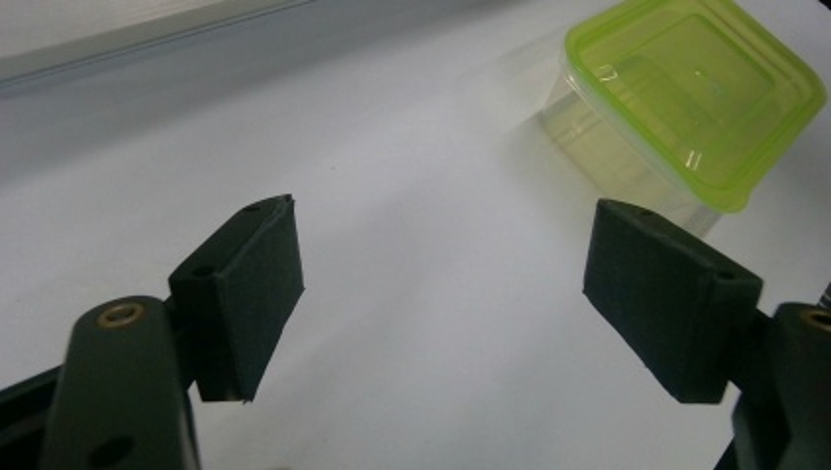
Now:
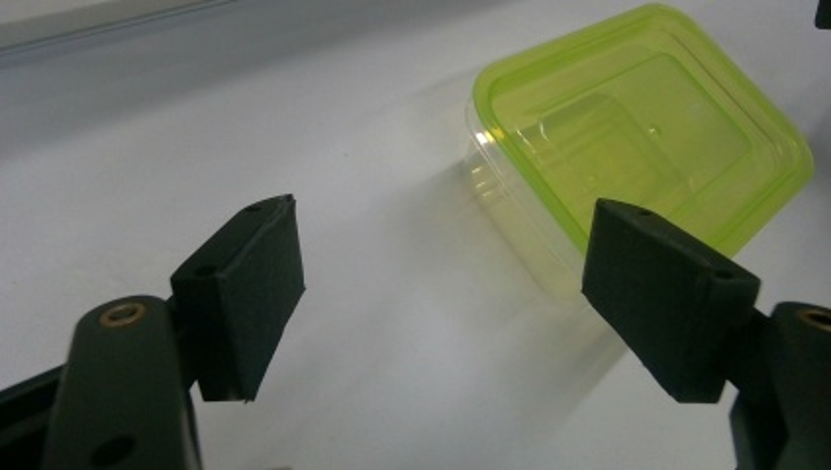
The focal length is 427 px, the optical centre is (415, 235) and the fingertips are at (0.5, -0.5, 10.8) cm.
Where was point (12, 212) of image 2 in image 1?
[15, 233]
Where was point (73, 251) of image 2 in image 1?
[74, 268]
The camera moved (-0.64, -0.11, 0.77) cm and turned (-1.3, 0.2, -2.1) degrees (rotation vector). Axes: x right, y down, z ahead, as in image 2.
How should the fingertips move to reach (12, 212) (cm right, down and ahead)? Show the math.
In image 1: (15, 233)
Lens distortion: small
With the camera's turn undone = (15, 233) rotated by (1.3, -0.2, 2.1) degrees = (12, 209)
Disparity in y = 209 - 212 = -3 px, too small to triangulate
Depth by eye ≈ 14.5 cm
Right of the camera = (x - centre x) · depth / focal length = (12 - 415) · 14.5 / 427 = -13.7 cm
Down from the camera = (y - centre y) · depth / focal length = (212 - 235) · 14.5 / 427 = -0.8 cm
From the fingertips = (right, down, depth) - fingertips = (-13.7, -0.8, 14.5) - (0.5, -0.5, 10.8) = (-14.2, -0.3, 3.7) cm
If I closed now, would that point be between the fingertips? no
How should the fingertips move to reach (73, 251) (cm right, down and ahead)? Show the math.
In image 1: (74, 268)
Lens distortion: small
With the camera's turn undone = (74, 268) rotated by (1.3, -0.2, 2.1) degrees = (71, 246)
Disparity in y = 246 - 251 = -5 px, too small to triangulate
Depth by eye ≈ 14.5 cm
Right of the camera ≈ -11.8 cm
Down from the camera ≈ 0.6 cm
From the fingertips = (right, down, depth) - fingertips = (-11.8, 0.6, 14.5) - (0.5, -0.5, 10.8) = (-12.3, 1.1, 3.7) cm
If I closed now, would that point be between the fingertips? no
